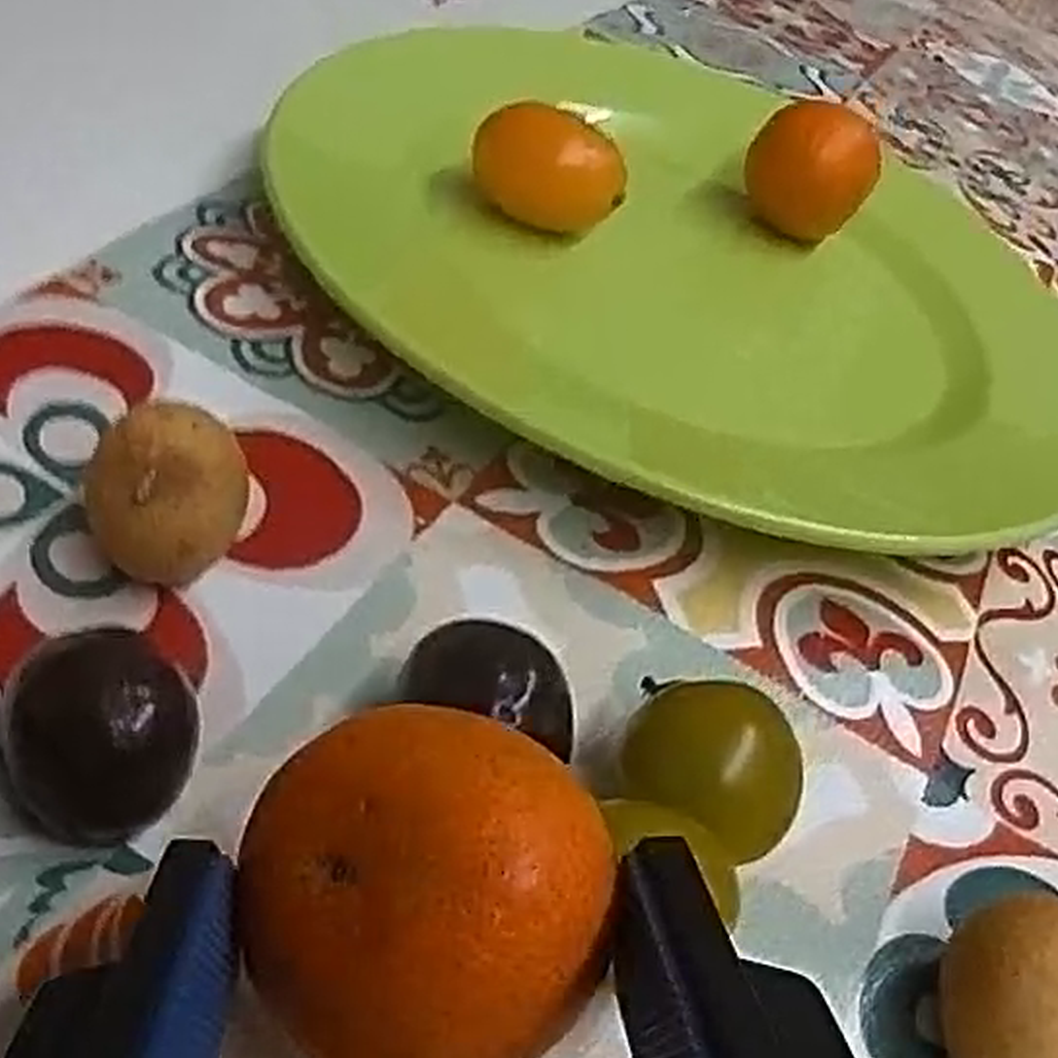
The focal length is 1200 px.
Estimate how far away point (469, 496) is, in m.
0.22
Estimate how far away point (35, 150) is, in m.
0.28
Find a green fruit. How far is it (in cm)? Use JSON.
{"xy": [705, 747], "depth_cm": 15.9}
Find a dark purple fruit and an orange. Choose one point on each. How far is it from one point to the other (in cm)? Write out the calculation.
Dark purple fruit: pixel (100, 730), depth ≈ 14.5 cm
Orange: pixel (424, 870), depth ≈ 10.7 cm
Offset across the image ≈ 4.1 cm
Depth offset = 14.5 - 10.7 = 3.8 cm
Total distance = √(offset across the image² + depth offset²) = √(4.1² + 3.8²) = 5.6 cm
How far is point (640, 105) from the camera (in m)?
0.34
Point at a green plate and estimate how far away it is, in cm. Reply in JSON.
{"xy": [889, 387], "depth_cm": 27.2}
